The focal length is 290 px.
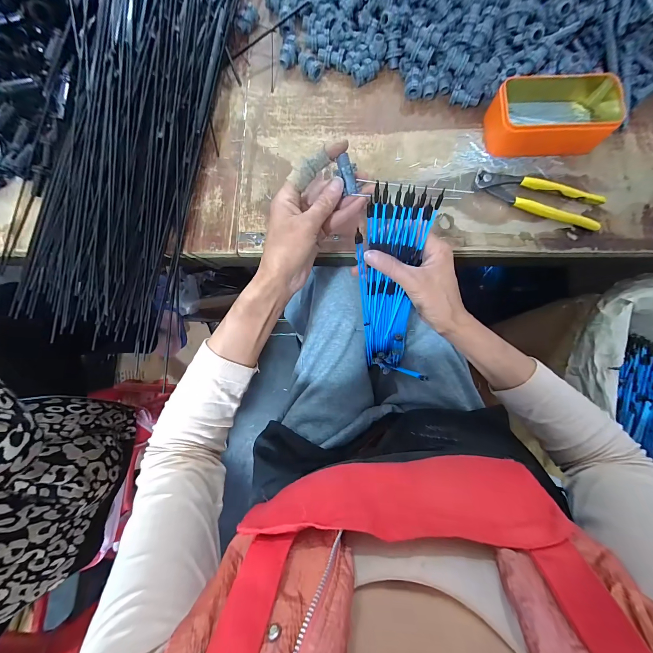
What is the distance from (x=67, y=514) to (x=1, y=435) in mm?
219

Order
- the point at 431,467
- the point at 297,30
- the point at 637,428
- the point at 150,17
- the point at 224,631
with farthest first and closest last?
the point at 637,428, the point at 297,30, the point at 150,17, the point at 431,467, the point at 224,631

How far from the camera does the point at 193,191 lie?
15.36 inches

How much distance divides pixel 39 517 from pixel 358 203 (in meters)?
0.63

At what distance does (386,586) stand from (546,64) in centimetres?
58.3

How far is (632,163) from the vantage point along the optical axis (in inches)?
14.73

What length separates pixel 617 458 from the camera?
0.28m

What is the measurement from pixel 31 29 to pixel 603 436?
841 millimetres

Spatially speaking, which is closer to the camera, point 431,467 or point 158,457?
point 431,467

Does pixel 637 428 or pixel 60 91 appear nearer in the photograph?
pixel 60 91

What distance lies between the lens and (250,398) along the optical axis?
3.430ft

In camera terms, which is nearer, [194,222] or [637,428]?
[194,222]

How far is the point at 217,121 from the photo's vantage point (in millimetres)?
403

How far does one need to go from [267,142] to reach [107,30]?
232mm

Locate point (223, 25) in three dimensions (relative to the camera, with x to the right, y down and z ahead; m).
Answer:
(-0.137, -0.400, 0.383)

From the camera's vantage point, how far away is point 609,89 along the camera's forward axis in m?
0.35

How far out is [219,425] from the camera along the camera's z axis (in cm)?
33.1

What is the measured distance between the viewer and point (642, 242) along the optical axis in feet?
1.17

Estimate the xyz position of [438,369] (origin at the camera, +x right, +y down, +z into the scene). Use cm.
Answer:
(16.5, 6.3, 42.3)

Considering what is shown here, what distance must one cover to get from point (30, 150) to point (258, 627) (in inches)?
22.93

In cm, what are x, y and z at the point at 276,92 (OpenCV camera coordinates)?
(-7.1, -33.3, 41.0)

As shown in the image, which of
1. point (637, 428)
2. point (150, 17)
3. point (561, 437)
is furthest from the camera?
point (637, 428)

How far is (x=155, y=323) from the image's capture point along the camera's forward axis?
0.81 m
